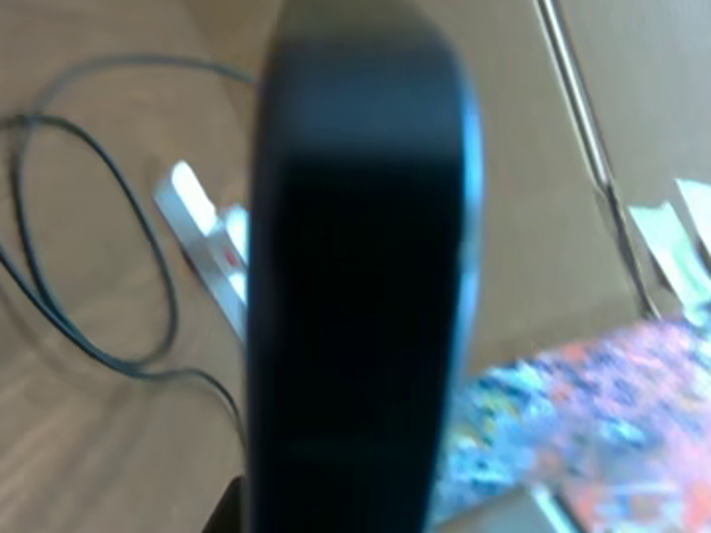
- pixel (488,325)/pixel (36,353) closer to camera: pixel (36,353)
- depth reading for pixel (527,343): 102.0 centimetres
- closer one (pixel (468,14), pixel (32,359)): pixel (32,359)
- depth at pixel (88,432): 34.1 centimetres
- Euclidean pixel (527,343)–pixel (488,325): 6.7 centimetres
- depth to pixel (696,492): 108.3 centimetres
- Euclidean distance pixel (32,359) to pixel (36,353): 0.6 centimetres
